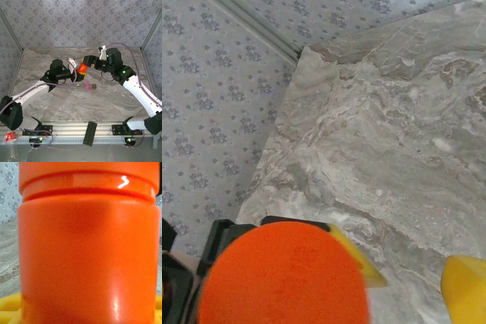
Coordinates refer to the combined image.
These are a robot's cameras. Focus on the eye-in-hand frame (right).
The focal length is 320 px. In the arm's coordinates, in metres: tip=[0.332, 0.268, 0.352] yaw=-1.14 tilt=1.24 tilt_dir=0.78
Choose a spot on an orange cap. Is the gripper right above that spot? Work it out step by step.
Orange cap: pixel (283, 288)
Going straight down, the gripper lands at: (302, 273)
Error right in the image ≈ -0.005 m
Error up in the image ≈ -0.004 m
Image right, in the arm's axes = (cos(yaw), sin(yaw)) = (cos(-1.14), sin(-1.14)) = (0.418, -0.909)
Image up, in the arm's axes = (-sin(yaw), cos(yaw)) = (0.909, 0.418)
Move = error right × image right + error up × image up = -0.005 × (0.418, -0.909) + (-0.004) × (0.909, 0.418) = (-0.006, 0.003) m
Goal = tip + move = (0.332, 0.268) + (-0.006, 0.003) = (0.326, 0.271) m
Distance to move = √((-0.006)² + 0.003²) = 0.007 m
Lined up (within 0.02 m)? 0.007 < 0.02, so yes
